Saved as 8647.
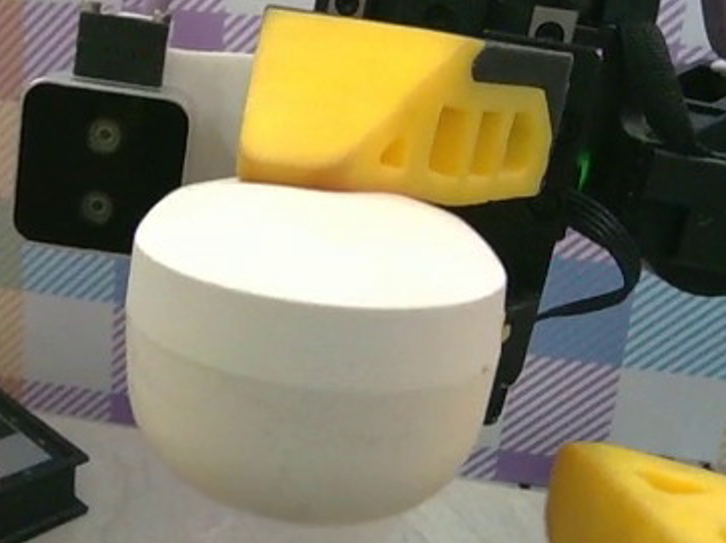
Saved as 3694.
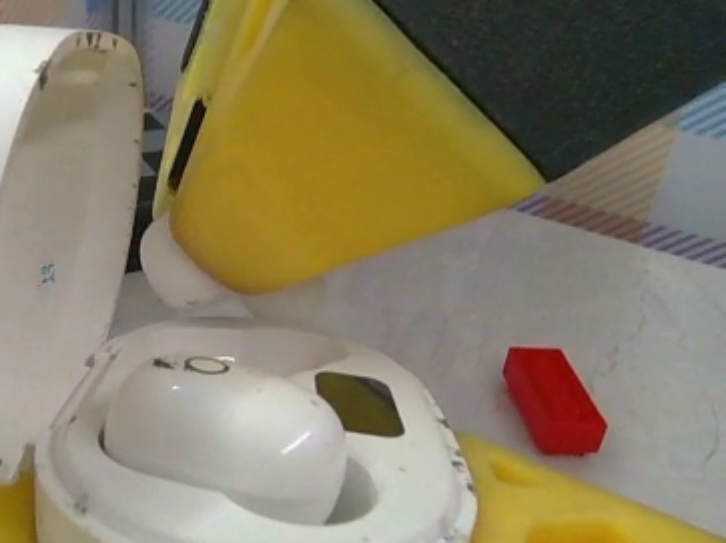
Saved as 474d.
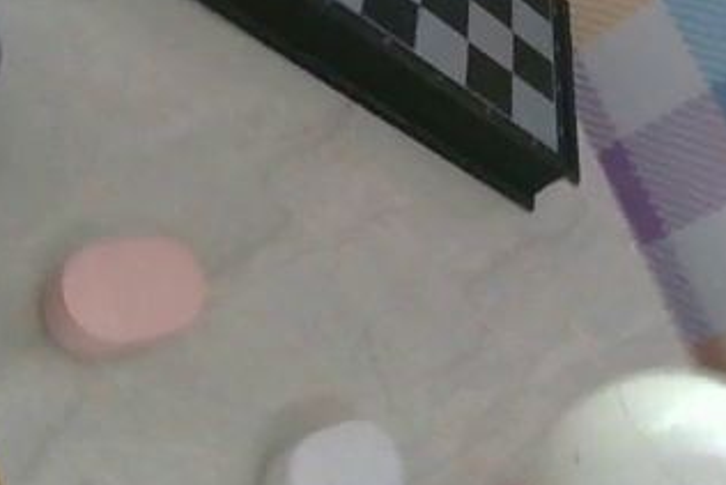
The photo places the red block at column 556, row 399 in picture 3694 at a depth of 41.7 cm.
